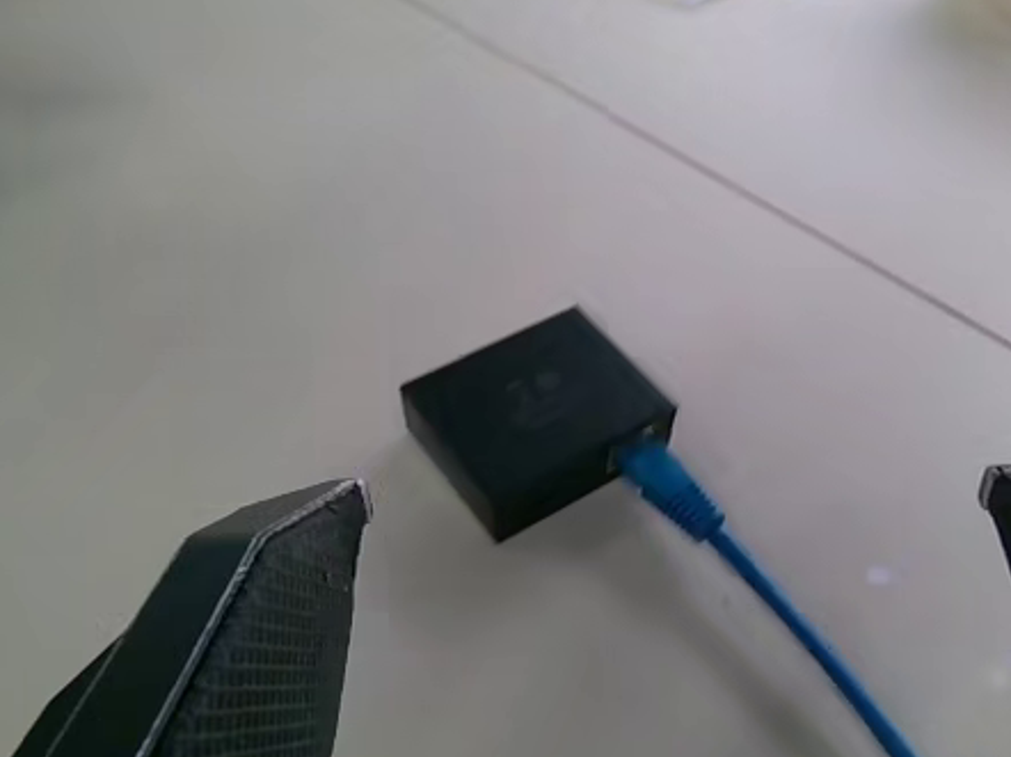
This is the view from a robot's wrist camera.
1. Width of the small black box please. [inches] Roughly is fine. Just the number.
2
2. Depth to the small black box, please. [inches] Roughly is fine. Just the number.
8
